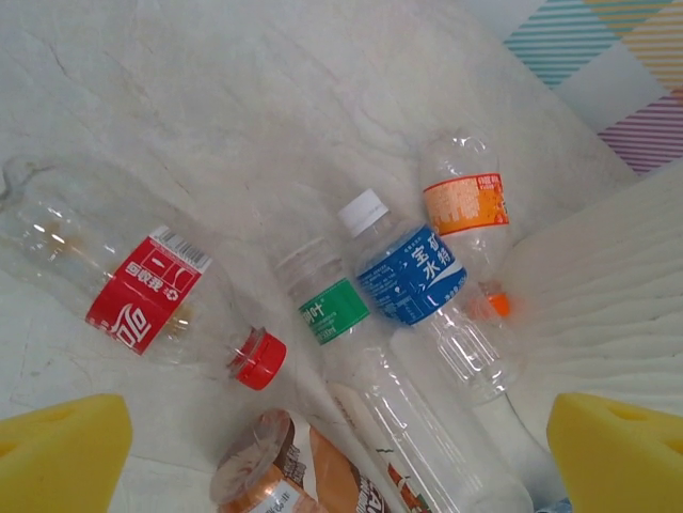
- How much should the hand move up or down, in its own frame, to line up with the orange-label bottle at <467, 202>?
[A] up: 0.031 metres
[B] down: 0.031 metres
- B
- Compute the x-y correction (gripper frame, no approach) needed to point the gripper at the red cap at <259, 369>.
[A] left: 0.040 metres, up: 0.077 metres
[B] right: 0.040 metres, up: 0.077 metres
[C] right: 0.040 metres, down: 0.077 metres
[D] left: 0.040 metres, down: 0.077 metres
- D
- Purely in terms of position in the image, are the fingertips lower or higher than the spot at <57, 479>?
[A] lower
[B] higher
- B
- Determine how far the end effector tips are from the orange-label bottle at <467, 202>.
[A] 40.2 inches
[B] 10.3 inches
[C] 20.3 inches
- B
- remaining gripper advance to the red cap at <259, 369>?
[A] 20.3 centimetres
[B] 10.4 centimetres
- B
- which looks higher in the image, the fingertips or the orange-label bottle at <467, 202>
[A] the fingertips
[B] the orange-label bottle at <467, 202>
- B
